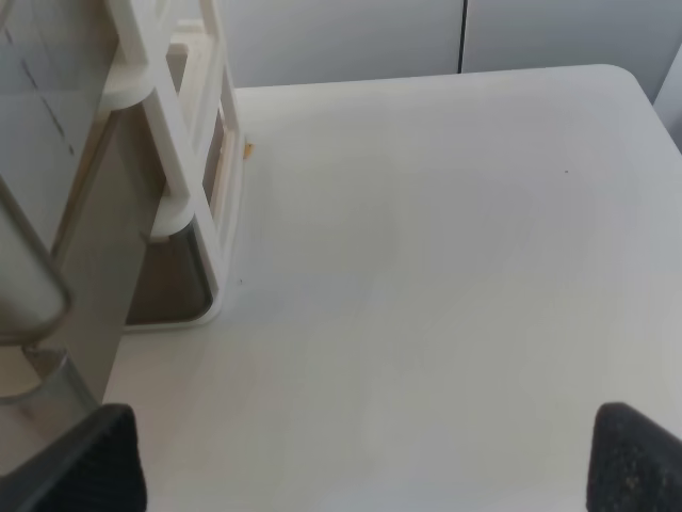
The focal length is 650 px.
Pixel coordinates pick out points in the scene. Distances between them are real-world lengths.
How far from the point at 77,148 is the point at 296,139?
0.311 meters

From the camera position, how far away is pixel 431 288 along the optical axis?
465 millimetres

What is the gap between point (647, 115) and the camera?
58.4cm

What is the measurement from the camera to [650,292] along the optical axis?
0.459 meters

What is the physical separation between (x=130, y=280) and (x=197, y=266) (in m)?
0.077

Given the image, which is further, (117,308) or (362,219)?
(362,219)

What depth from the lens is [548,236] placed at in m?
0.495

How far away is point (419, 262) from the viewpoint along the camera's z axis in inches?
18.92

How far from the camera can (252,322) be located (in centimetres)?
44.9

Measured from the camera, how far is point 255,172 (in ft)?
1.804

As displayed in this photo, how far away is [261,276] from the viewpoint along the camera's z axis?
0.475 metres

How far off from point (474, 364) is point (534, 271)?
93 millimetres

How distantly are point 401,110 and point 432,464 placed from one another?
13.13 inches

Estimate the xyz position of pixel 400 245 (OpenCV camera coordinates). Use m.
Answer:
(0.043, -0.008, 0.492)

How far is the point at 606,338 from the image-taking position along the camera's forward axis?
0.436 m

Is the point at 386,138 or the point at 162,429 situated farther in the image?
the point at 386,138

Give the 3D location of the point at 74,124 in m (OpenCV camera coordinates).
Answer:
(-0.112, -0.055, 0.274)

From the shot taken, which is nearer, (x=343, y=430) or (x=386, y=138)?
(x=343, y=430)

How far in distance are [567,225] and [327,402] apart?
0.767 ft

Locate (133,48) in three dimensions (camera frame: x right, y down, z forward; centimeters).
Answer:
(-10.0, -10.0, 31.4)

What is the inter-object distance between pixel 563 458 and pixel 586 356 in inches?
2.93
